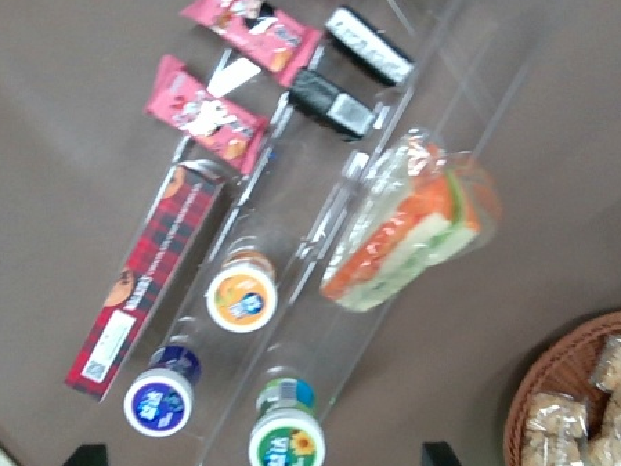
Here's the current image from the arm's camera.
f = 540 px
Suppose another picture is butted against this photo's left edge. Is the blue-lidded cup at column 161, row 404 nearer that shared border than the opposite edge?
Yes

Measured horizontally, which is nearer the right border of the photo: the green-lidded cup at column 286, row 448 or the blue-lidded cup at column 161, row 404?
The green-lidded cup

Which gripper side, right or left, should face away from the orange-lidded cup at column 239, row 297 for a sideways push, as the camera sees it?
Right

